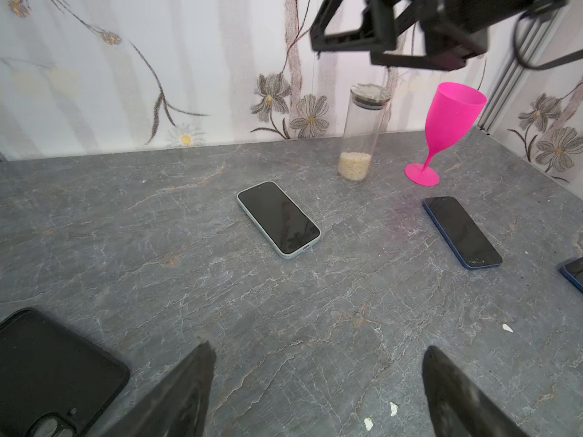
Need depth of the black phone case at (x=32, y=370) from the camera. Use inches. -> 10
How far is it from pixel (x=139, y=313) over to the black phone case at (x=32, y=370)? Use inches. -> 3
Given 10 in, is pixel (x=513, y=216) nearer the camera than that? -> Nope.
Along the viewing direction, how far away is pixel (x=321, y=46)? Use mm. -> 177
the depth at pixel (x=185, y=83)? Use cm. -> 50
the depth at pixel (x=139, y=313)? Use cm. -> 30
